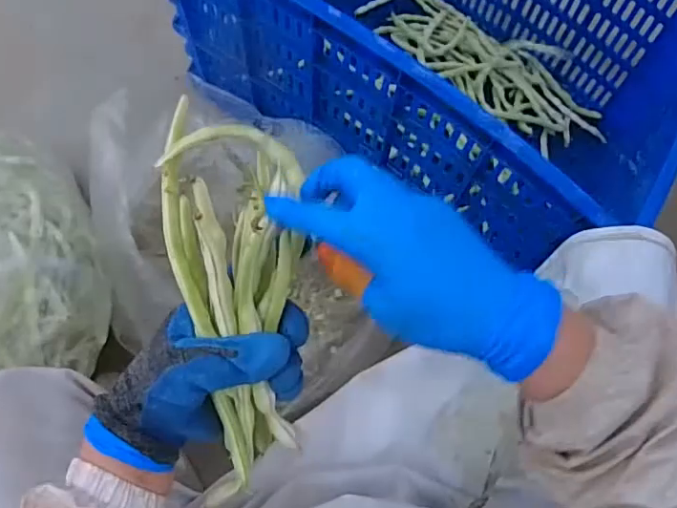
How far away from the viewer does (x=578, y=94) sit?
3.372 ft

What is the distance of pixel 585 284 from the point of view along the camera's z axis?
1.472ft

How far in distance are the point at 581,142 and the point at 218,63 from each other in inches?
26.44

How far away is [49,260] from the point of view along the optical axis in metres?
0.615

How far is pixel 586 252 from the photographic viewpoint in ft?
1.509

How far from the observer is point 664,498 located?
26.1 centimetres

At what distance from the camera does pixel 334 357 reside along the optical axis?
80.5 centimetres

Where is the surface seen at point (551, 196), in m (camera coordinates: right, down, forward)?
(0.209, -0.058, 0.546)

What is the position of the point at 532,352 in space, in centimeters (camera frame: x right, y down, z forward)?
(10.1, 4.7, 28.8)

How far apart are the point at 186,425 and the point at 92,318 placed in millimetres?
392

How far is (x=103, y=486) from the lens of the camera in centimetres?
31.5

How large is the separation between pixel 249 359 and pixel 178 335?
0.052 meters

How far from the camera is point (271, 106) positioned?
864 millimetres

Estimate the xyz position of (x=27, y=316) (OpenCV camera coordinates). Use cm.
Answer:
(-34.7, 6.7, 59.4)

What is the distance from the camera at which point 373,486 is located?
468mm
